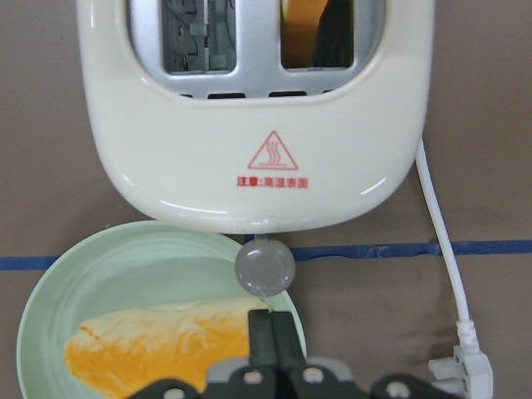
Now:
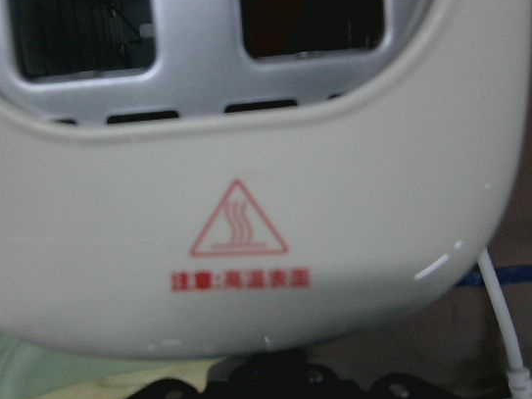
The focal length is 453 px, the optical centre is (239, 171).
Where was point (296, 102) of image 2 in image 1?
[306, 93]
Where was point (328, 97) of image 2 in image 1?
[323, 91]
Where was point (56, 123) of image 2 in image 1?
[182, 96]
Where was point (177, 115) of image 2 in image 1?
[244, 96]
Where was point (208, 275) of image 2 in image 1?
[256, 179]
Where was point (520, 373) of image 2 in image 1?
[466, 323]
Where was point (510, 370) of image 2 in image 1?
[459, 320]
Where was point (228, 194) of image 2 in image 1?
[269, 138]
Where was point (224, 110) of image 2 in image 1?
[269, 95]
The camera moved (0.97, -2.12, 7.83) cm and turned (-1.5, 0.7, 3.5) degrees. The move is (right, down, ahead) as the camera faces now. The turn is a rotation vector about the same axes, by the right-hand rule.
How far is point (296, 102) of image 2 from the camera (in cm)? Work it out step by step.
In image 1: (306, 93)
Lens distortion: small
With the camera's turn undone = (306, 93) rotated by (1.5, -0.7, -3.5) degrees = (295, 77)
Disparity in y = 77 - 102 = -25 px
Pixels from centre = 77 - 171 = -94 px
Depth = (focal length * move down - pixels from centre * move ahead) / disparity = (453 * (-2.12) - (-94) * 7.83) / (-25) = (-960.36 - (-736.02)) / (-25) = -224.34 / (-25) = 9.0 cm
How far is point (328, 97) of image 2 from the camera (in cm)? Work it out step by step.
In image 1: (323, 91)
Lens distortion: small
With the camera's turn undone = (323, 91) rotated by (1.5, -0.7, -3.5) degrees = (312, 74)
Disparity in y = 74 - 97 = -23 px
Pixels from centre = 74 - 171 = -97 px
Depth = (focal length * move down - pixels from centre * move ahead) / disparity = (453 * (-2.12) - (-97) * 7.83) / (-23) = (-960.36 - (-759.51)) / (-23) = -200.85 / (-23) = 8.7 cm
